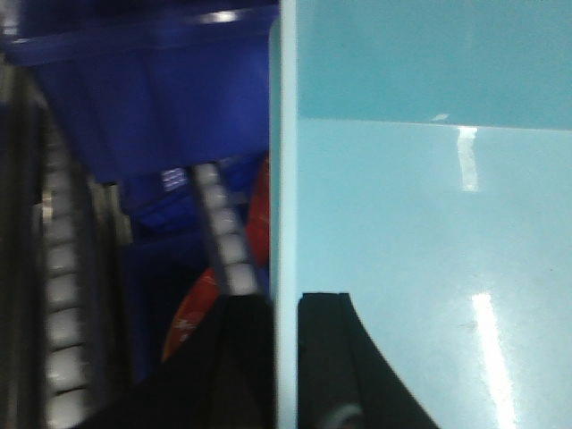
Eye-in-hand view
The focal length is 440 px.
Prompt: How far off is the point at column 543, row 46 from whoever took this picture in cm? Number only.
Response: 21.4

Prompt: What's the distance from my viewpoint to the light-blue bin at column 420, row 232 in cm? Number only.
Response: 21.2

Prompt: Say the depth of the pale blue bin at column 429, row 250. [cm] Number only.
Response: 20.9

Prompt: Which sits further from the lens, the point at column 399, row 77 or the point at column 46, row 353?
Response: point at column 46, row 353

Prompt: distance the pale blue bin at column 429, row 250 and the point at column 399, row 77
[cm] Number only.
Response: 8.7

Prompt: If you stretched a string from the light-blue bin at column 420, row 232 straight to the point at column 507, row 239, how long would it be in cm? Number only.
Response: 4.2

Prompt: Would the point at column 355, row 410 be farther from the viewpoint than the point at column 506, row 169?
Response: no

